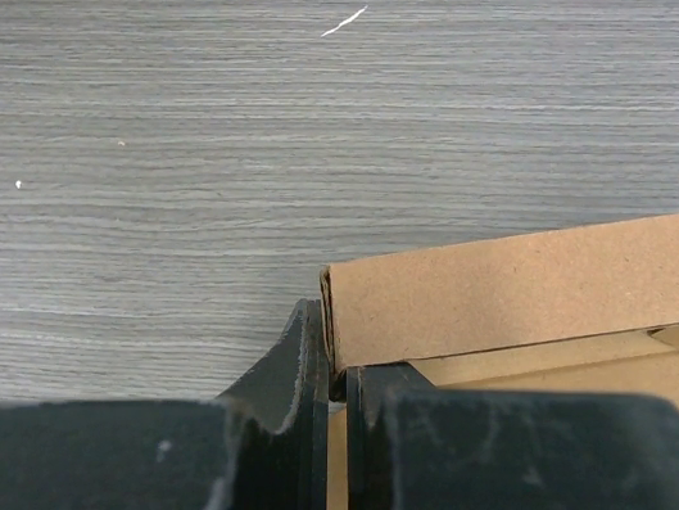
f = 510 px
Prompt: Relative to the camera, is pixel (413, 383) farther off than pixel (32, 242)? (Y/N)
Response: N.

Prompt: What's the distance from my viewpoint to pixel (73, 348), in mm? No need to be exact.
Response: Approximately 192 millimeters.

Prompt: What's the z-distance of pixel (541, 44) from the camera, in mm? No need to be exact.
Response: Approximately 219 millimeters.

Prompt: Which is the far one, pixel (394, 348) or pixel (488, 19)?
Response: Pixel (488, 19).

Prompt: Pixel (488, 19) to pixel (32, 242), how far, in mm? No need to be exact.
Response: Approximately 217 millimeters.

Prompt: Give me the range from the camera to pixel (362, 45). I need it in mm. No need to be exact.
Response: Approximately 224 millimeters.

